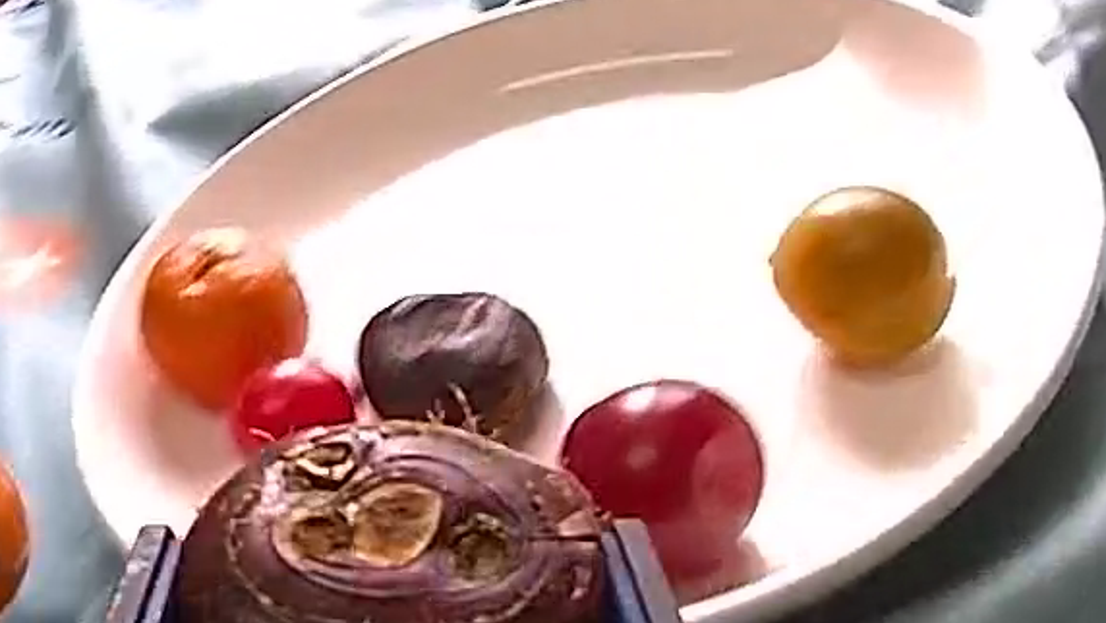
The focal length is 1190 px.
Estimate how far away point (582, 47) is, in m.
0.379
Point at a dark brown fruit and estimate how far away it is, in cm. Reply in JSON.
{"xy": [389, 596], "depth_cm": 10.2}
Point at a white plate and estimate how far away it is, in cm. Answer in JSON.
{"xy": [604, 159], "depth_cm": 35.0}
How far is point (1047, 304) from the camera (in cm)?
21.2
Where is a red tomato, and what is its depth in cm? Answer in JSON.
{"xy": [668, 457], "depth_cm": 20.6}
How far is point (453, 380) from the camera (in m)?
0.259
